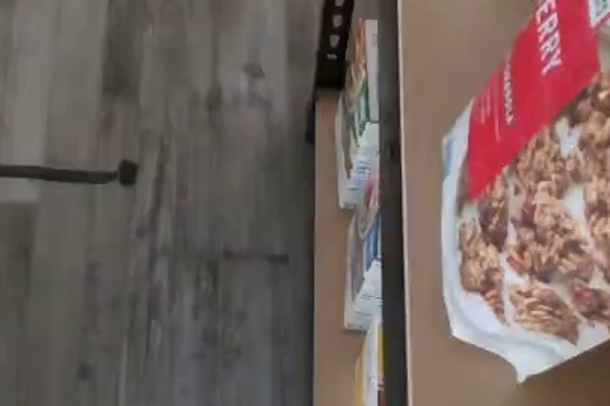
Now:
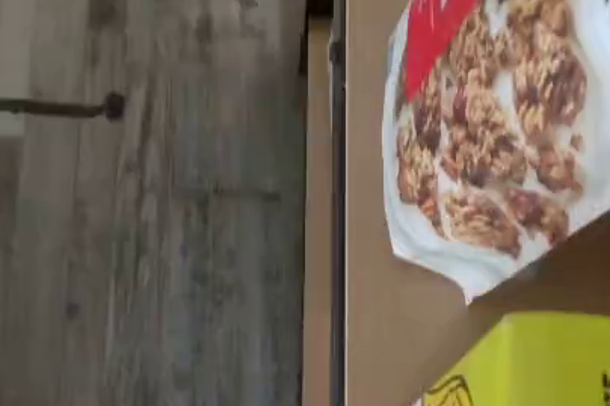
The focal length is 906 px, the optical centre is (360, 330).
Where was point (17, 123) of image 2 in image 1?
[32, 189]
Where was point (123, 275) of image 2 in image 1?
[135, 337]
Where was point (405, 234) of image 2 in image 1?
[465, 319]
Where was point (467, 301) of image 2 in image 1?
[520, 378]
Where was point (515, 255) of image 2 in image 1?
[573, 340]
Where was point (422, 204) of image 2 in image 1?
[485, 293]
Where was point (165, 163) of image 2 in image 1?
[176, 228]
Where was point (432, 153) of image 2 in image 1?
[498, 249]
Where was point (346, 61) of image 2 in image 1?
[402, 158]
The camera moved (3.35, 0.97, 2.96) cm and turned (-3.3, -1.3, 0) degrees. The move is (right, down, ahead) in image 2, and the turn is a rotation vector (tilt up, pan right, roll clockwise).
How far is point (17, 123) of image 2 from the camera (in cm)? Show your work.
Match in image 1: (32, 189)
Lens distortion: small
Corrected for the turn = (32, 189) rotated by (3.3, 1.3, 0) degrees = (52, 136)
Disparity in x = 52 - 17 = 35 px
Pixels from centre = 52 - 360 = -308 px
Depth = (focal length * move right - pixels from centre * move ahead) / disparity = (906 * 3.35 - (-308) * 2.96) / 35 = (3035.1 - (-911.68)) / 35 = 3946.78 / 35 = 112.8 cm
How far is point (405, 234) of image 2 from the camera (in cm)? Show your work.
Match in image 1: (465, 319)
Lens distortion: small
Corrected for the turn = (465, 319) rotated by (3.3, 1.3, 0) degrees = (486, 267)
Disparity in x = 486 - 405 = 81 px
Pixels from centre = 486 - 360 = 126 px
Depth = (focal length * move right - pixels from centre * move ahead) / disparity = (906 * 3.35 - 126 * 2.96) / 81 = (3035.1 - 372.96) / 81 = 2662.14 / 81 = 32.9 cm
